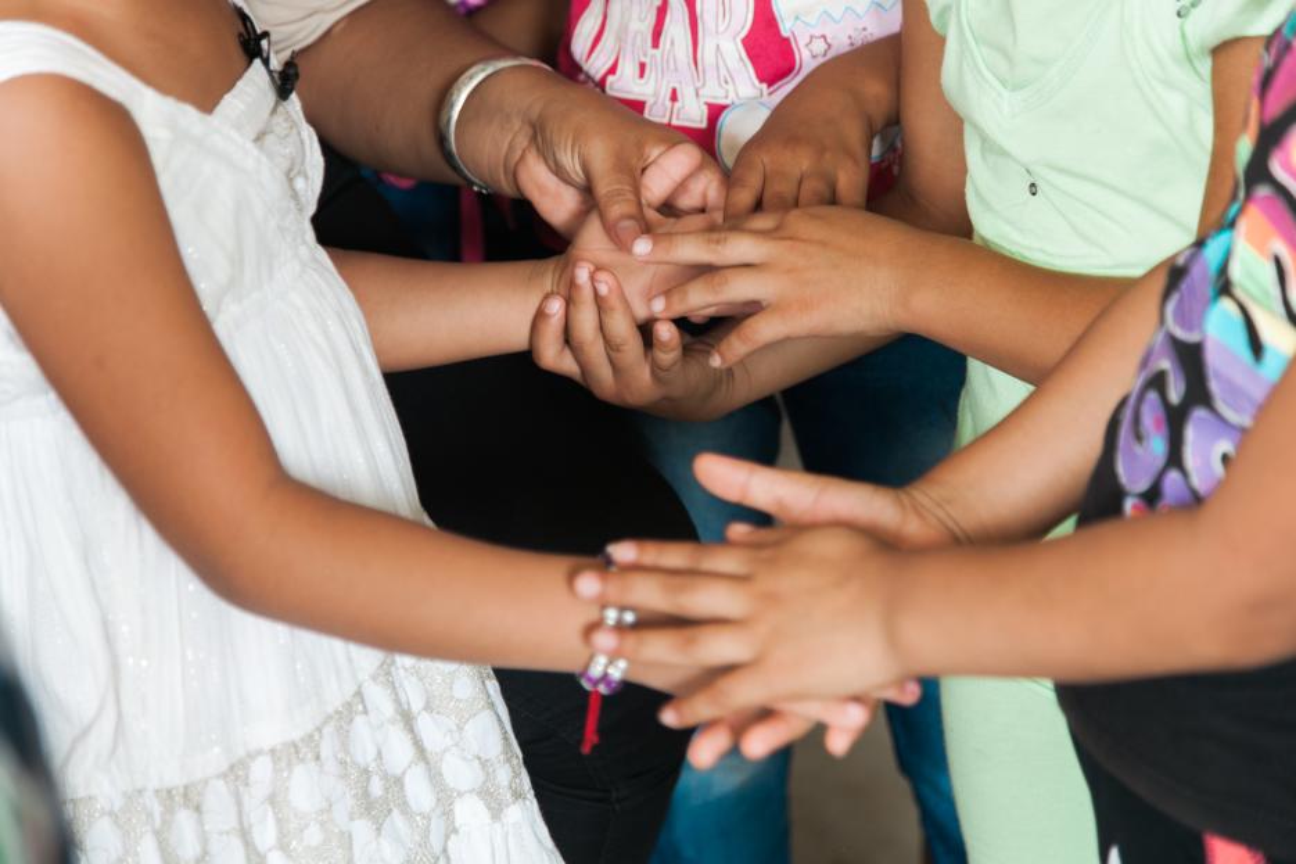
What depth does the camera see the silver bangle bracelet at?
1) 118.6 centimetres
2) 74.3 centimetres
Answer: 1) 118.6 centimetres
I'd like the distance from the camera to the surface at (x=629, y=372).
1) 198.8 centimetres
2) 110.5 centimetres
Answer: 2) 110.5 centimetres
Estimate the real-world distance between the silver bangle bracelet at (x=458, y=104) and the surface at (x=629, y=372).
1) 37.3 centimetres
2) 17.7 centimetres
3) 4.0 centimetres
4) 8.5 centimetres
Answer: 2) 17.7 centimetres
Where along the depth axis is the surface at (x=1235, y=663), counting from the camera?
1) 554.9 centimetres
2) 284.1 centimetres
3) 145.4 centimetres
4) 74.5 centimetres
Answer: 4) 74.5 centimetres
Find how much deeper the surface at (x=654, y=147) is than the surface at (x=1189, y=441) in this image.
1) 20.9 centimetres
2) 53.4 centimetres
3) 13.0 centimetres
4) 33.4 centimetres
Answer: 4) 33.4 centimetres
